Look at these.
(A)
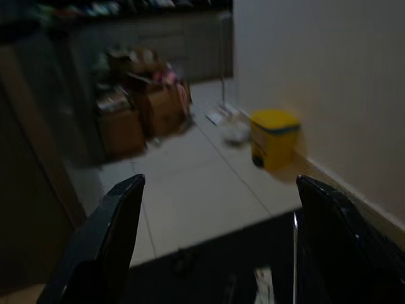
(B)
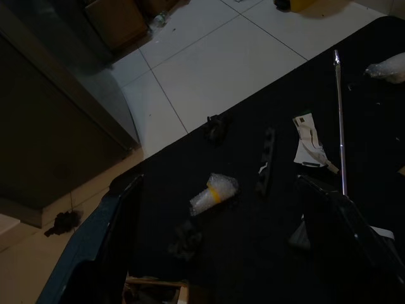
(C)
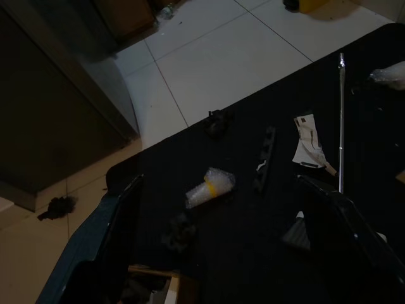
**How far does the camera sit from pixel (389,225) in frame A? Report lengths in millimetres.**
853 millimetres.

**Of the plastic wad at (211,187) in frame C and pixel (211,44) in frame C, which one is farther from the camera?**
Pixel (211,44) in frame C is the farther one.

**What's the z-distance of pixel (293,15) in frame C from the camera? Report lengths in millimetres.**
956 millimetres or so.

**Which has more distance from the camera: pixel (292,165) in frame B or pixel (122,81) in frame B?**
Pixel (122,81) in frame B, by depth.

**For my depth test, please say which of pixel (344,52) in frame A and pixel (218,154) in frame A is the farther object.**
My answer is pixel (218,154) in frame A.

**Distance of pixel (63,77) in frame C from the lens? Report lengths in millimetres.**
It's roughly 625 millimetres from the lens.

